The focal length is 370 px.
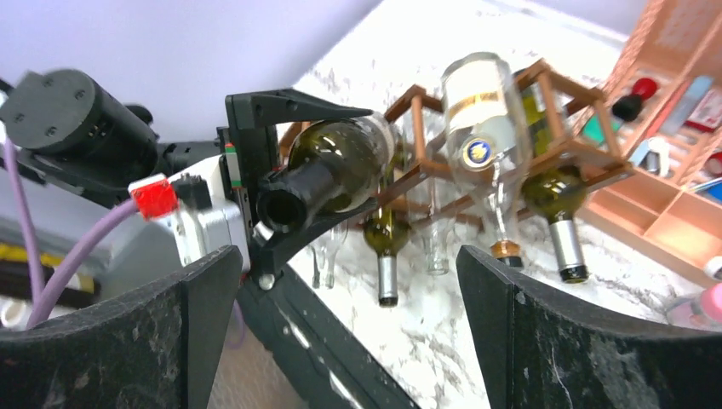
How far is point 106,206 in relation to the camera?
305 mm

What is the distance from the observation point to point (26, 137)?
0.21 metres

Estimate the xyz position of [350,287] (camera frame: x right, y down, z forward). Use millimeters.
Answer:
(-22, 139, 639)

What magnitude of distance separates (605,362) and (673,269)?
1.972 feet

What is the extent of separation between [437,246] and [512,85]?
0.694 feet

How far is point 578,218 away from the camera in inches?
22.80

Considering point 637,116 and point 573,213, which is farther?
point 637,116

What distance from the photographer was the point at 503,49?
29.82 inches

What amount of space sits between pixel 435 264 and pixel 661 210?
32.4 cm

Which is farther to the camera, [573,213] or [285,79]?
[285,79]

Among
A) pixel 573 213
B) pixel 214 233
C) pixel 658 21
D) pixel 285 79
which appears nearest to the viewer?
pixel 214 233

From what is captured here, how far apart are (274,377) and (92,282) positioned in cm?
47.8

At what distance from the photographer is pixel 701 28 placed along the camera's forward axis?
0.55m

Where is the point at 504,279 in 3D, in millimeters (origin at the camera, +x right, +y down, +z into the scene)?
(39, 20, 103)

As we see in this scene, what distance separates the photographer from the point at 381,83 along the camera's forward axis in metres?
0.81

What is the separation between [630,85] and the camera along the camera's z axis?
0.64 m

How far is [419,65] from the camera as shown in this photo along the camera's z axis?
802 mm
